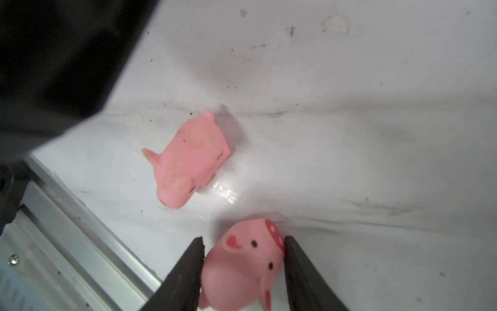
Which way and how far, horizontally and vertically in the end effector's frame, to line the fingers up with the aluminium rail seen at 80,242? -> 12.6 cm left, 3.8 cm down
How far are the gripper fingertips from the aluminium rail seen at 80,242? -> 13.5 cm
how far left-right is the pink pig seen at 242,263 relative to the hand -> 0.1 cm right
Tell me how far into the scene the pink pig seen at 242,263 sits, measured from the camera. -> 8.0 cm
